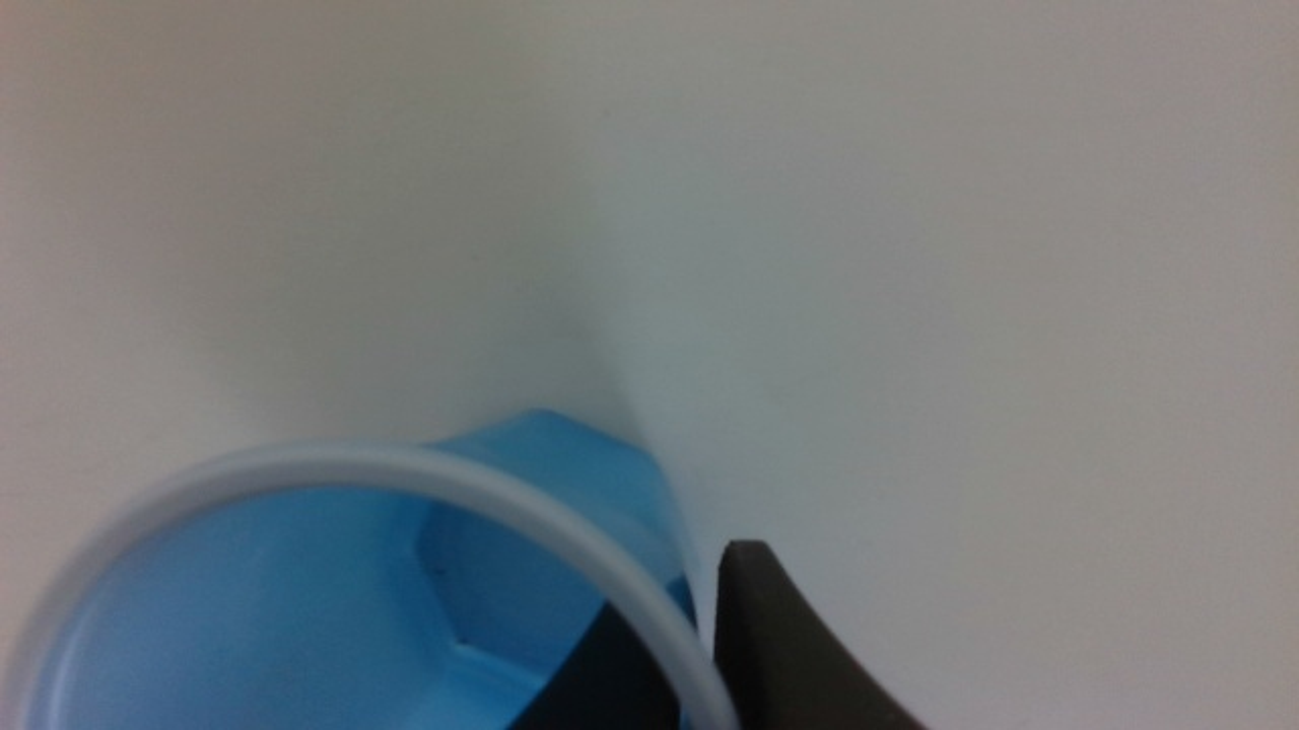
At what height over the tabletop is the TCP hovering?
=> 6 cm
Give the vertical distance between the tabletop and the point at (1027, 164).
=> 0 cm
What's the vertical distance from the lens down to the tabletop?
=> 17 cm
